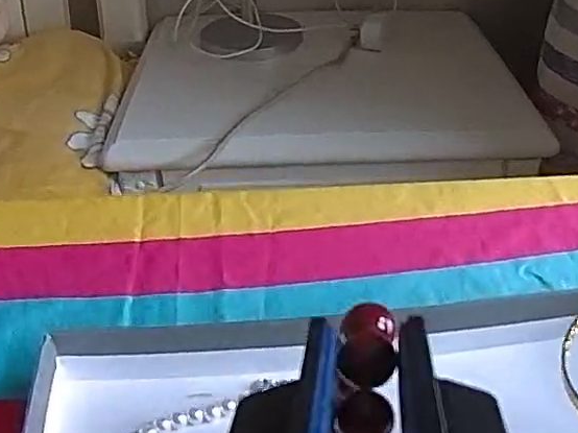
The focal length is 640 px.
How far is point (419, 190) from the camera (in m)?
0.400
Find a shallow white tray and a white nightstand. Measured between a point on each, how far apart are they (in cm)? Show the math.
Shallow white tray: pixel (106, 381), depth ≈ 25.6 cm
White nightstand: pixel (419, 109), depth ≈ 77.8 cm
Offset across the image ≈ 24.9 cm
Depth offset = 77.8 - 25.6 = 52.2 cm
Distance = √(offset across the image² + depth offset²) = √(24.9² + 52.2²) = 57.8 cm
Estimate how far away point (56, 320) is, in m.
0.292
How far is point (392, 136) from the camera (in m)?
0.725
